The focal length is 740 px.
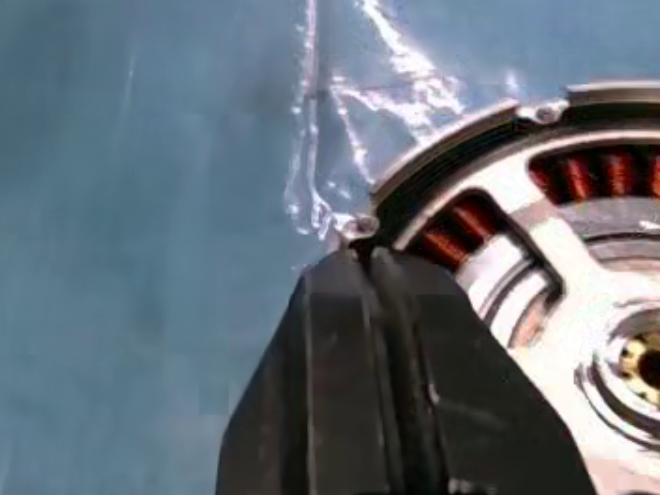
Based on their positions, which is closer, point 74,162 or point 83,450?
point 83,450

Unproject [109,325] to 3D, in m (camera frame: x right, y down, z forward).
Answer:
(-0.044, 0.016, 0.147)

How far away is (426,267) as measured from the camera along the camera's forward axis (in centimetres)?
9.7

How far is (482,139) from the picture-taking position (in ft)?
0.380

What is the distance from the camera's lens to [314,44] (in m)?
0.178

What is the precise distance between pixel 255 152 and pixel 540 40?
69 millimetres

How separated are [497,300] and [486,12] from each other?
0.095 m

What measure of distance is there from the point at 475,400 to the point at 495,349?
13 mm

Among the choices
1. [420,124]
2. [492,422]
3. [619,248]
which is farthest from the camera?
[420,124]

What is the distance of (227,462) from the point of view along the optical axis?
0.066 meters

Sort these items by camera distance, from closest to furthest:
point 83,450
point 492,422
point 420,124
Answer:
point 492,422 → point 83,450 → point 420,124

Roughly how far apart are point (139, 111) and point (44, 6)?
53mm

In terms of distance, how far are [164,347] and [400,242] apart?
5.6 centimetres

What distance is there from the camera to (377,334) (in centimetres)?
8.0

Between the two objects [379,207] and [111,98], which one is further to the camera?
[111,98]

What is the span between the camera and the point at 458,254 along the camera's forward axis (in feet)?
0.367

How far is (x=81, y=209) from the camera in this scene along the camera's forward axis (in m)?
0.162

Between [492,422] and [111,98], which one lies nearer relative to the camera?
[492,422]

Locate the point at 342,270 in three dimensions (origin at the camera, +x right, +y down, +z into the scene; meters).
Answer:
(0.002, 0.003, 0.097)

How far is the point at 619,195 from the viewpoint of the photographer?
110mm

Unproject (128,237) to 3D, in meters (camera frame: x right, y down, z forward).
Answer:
(-0.043, -0.002, 0.157)

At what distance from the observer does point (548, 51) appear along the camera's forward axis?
166 millimetres

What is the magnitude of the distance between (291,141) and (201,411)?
0.062 m
